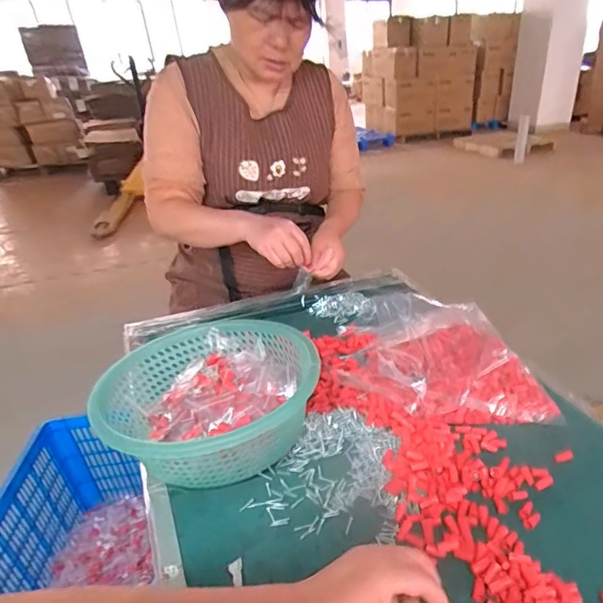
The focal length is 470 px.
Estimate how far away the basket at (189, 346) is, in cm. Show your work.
Opposite edges: (87, 399), (310, 398)
Real size ≈ 29.2 cm
Size in the image = sqrt((310 - 87)^2 + (399 - 398)^2) = 223 px
Distance from the camera = focal length * real size / size in the image = 470 * 29.2 / 223 = 61.5 cm
